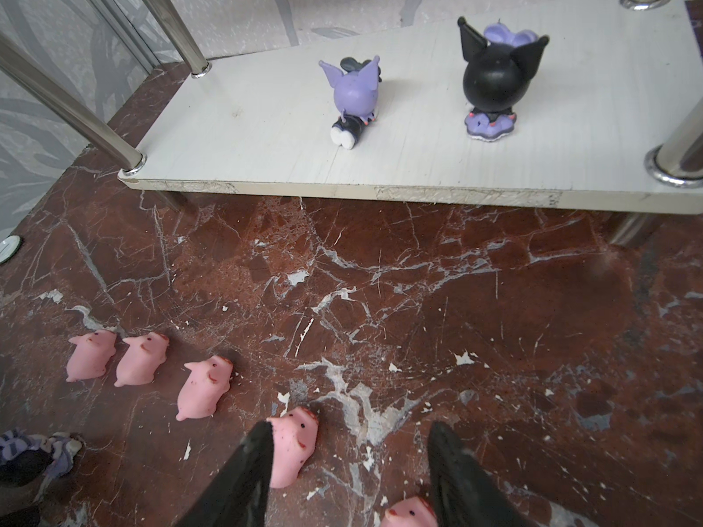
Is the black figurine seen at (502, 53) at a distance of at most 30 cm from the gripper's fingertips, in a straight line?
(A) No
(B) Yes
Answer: B
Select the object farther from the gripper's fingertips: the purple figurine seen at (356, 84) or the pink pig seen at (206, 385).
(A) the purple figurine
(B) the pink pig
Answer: A
